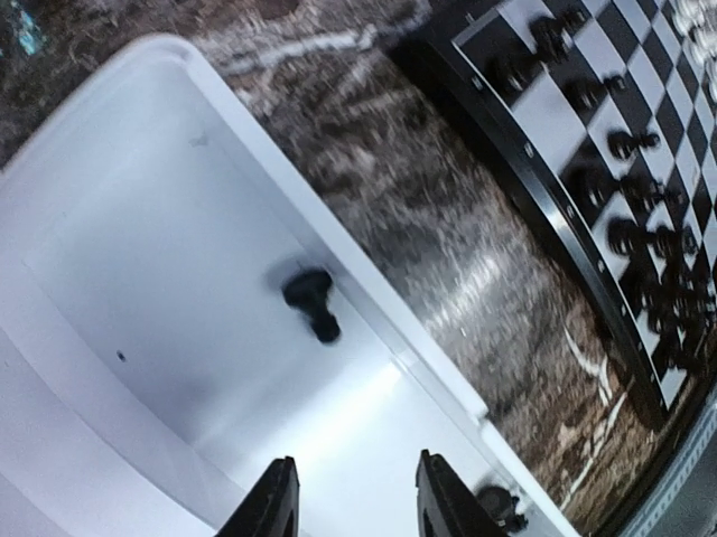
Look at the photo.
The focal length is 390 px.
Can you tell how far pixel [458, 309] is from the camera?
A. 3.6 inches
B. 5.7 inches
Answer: B
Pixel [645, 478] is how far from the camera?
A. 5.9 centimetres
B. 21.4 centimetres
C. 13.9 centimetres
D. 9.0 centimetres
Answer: B
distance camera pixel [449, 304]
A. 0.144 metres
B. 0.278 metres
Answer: A
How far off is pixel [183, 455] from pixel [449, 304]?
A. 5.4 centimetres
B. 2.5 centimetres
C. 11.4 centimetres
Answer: C
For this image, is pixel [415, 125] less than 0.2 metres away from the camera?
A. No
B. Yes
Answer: B
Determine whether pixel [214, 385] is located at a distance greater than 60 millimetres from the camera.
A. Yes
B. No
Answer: A
